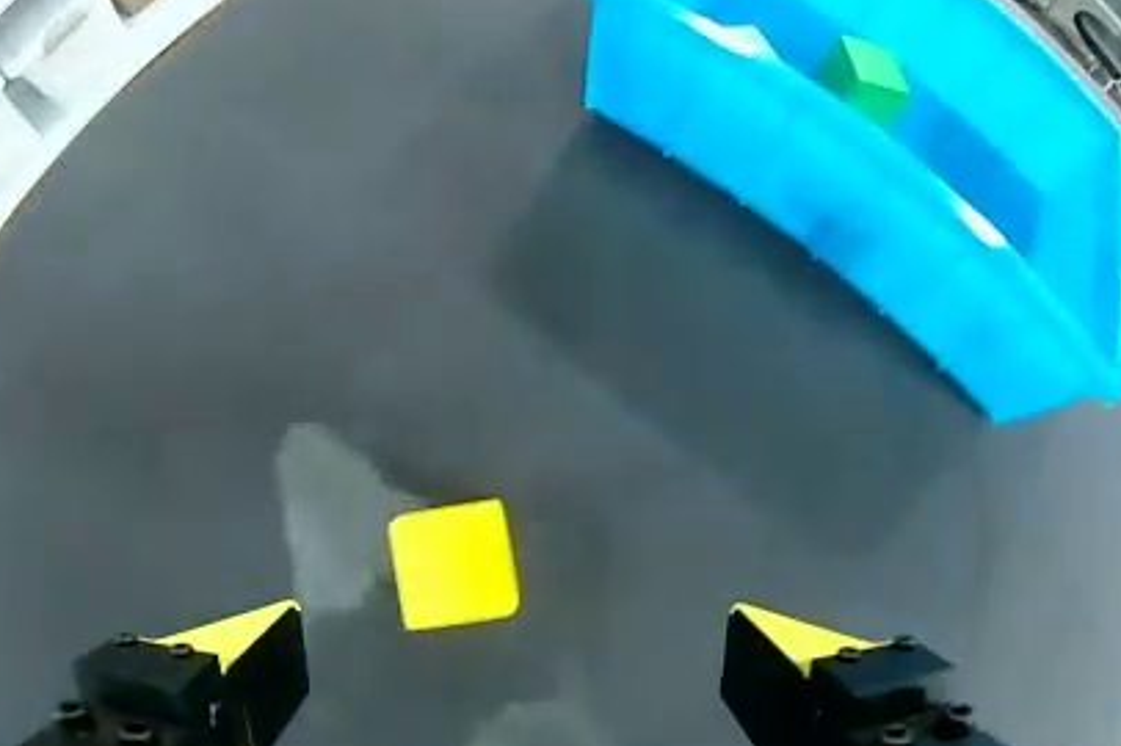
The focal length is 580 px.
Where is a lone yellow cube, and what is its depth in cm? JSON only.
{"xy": [451, 565], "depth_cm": 15.0}
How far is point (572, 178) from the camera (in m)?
0.209
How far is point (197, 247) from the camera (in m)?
0.205
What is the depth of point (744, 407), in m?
0.188
